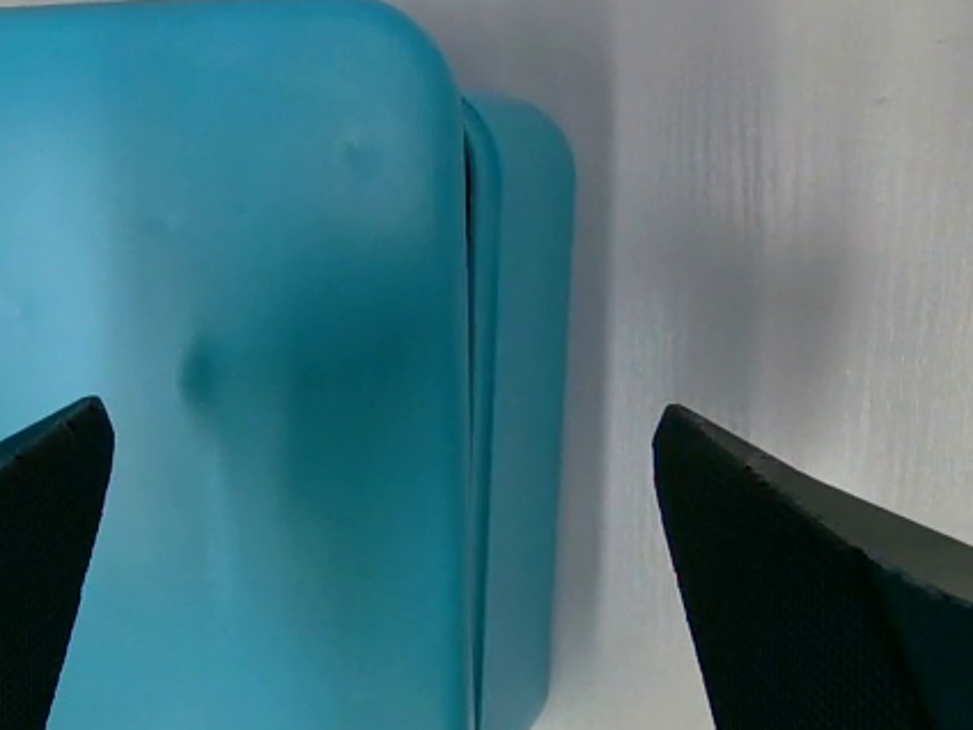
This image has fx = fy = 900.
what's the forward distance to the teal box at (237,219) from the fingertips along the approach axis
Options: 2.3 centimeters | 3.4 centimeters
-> 3.4 centimeters
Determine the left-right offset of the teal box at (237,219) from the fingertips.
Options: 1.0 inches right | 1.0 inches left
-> 1.0 inches left
